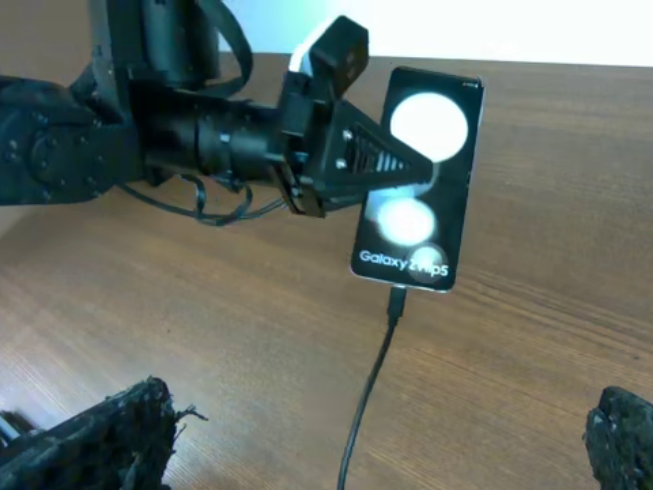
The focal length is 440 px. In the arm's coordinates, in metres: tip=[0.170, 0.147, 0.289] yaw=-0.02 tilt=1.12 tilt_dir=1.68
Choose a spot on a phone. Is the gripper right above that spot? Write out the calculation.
Phone: at (412, 215)
Spot straight below the gripper: below the picture
Offset right in the picture ≈ -0.017 m
Offset up in the picture ≈ 0.174 m
Picture right, in the arm's axes = (cos(yaw), sin(yaw)) = (cos(-0.02), sin(-0.02)) = (1.000, -0.020)
Picture up, in the arm's axes = (-sin(yaw), cos(yaw)) = (0.020, 1.000)
Move = offset right * picture right + offset up * picture up = -0.017 * (1.000, -0.020) + 0.174 * (0.020, 1.000) = (-0.014, 0.174) m
Goal = tip + move = (0.170, 0.147) + (-0.014, 0.174) = (0.156, 0.321) m
Distance to move = sqrt((-0.014)^2 + 0.174^2) = 0.175 m
Lined up (within 0.02 m)? 0.175 >= 0.02, so no
